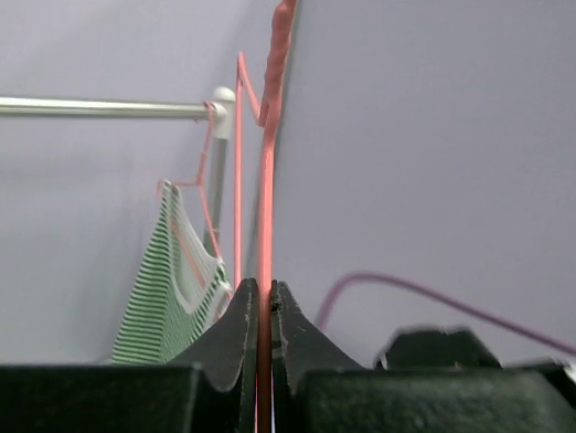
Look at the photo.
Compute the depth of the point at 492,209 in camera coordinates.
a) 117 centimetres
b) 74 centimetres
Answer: b) 74 centimetres
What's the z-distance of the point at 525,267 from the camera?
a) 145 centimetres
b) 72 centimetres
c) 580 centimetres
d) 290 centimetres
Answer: b) 72 centimetres
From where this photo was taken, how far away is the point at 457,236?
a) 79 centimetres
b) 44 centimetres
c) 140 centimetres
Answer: a) 79 centimetres
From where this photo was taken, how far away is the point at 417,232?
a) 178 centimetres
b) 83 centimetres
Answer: b) 83 centimetres
